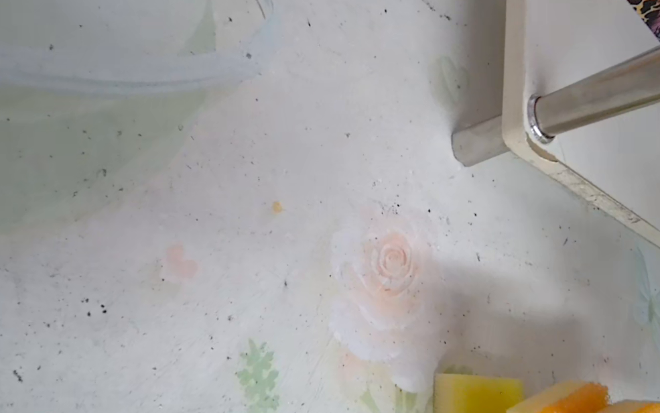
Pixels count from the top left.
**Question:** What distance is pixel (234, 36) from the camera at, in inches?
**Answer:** 9.8

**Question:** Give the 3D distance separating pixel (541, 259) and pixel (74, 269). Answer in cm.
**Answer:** 35.1

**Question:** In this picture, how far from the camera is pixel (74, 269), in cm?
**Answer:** 18.3

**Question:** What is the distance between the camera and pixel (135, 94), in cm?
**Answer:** 21.3

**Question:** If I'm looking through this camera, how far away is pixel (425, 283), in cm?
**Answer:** 29.8

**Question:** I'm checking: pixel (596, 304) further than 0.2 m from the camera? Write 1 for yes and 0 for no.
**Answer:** 1

